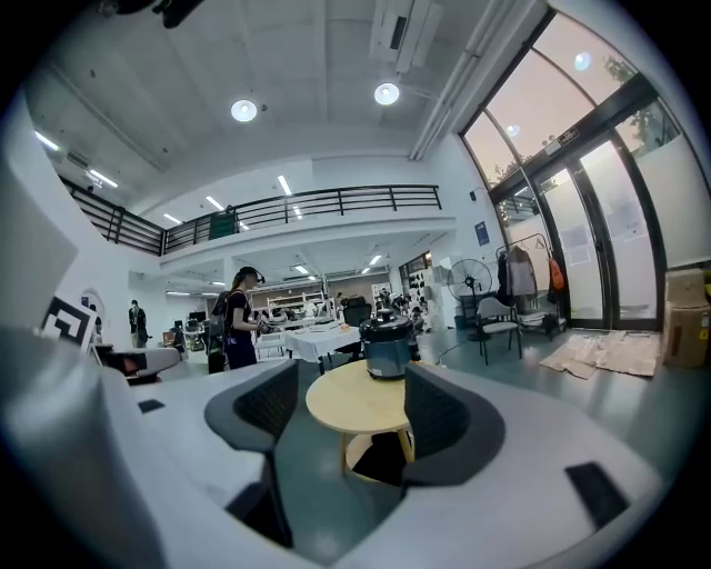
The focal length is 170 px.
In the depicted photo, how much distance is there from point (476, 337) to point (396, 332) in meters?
2.822

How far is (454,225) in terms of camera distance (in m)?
3.670

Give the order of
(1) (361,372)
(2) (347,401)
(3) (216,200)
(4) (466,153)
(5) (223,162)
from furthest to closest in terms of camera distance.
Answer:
(3) (216,200) → (5) (223,162) → (4) (466,153) → (1) (361,372) → (2) (347,401)

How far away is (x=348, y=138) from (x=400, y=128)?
1.629 metres

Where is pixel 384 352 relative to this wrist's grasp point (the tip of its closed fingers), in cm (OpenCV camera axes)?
(13.8, 24.0, 53.8)

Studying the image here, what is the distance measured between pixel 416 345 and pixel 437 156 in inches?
201.77

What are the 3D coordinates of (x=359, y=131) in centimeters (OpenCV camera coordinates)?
(18.0, -410.1, 368.9)

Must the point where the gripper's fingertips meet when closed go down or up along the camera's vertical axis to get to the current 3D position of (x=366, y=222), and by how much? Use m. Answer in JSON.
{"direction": "up", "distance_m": 1.285}

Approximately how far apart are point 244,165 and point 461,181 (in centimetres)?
545.1

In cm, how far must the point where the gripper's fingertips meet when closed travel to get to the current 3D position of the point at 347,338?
169.4

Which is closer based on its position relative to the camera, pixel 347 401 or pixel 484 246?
pixel 347 401

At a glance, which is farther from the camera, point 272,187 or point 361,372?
point 272,187

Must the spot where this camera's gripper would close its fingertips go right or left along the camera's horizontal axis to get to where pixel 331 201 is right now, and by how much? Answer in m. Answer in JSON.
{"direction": "left", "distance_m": 0.487}

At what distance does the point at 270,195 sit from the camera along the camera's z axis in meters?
5.308

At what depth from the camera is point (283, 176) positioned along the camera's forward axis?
15.348 feet

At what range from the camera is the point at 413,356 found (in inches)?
19.12

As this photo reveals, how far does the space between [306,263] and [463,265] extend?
4498 millimetres

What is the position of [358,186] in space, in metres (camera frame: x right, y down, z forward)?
(0.135, -2.366, 3.842)

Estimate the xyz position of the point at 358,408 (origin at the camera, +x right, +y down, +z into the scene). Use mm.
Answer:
(19, 439, 495)

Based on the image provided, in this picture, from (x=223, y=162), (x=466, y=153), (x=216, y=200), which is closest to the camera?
(x=466, y=153)

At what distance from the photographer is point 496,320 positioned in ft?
8.920

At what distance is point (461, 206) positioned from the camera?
130.27 inches

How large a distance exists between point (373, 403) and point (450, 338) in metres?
3.132

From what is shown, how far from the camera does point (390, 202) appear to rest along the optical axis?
378.9 centimetres

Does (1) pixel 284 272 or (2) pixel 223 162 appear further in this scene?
(1) pixel 284 272

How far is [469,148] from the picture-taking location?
2.764 meters

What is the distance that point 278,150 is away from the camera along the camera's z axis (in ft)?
11.570
